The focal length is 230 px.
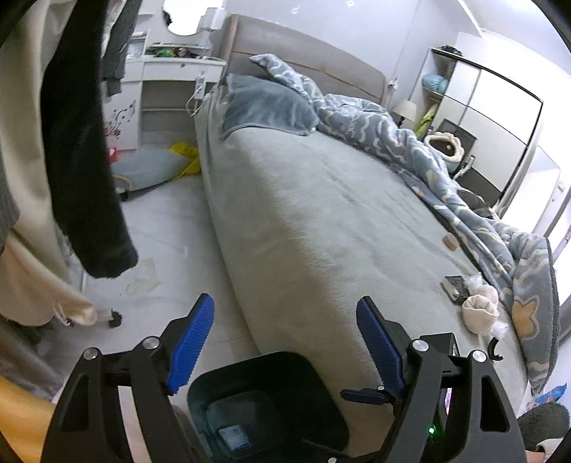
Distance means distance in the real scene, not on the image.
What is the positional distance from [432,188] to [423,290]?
1.752 ft

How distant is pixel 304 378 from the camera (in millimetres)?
369

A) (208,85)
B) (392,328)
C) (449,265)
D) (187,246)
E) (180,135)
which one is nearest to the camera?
(392,328)

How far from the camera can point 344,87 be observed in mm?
1563

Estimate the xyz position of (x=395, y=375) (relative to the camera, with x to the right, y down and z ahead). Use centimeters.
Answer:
(4.0, 5.2, 6.4)

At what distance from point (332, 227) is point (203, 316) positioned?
34.0cm

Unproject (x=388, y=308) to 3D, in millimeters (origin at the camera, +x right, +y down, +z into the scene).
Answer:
(148, 110, 291)

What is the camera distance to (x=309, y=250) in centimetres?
38.4

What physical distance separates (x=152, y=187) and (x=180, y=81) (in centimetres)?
77.6

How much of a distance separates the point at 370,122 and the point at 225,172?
675 millimetres

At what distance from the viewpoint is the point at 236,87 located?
2.966 feet

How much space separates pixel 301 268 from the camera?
38.4 cm

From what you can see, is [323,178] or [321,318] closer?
[321,318]

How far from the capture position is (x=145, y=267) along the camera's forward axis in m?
0.69

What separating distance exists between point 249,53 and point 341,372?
1.65m

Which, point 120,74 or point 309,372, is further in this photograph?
point 120,74

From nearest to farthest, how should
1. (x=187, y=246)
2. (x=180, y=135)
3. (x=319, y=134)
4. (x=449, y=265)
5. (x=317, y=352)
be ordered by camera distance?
(x=317, y=352) → (x=449, y=265) → (x=187, y=246) → (x=319, y=134) → (x=180, y=135)

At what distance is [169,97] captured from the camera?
4.000 feet

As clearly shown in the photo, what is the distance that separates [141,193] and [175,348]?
1.16 meters

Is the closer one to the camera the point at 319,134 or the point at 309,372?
the point at 309,372

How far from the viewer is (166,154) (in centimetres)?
113.7

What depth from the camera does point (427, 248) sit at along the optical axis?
0.45 meters

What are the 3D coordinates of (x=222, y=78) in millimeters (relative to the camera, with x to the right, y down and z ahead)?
(-381, -940, 1139)
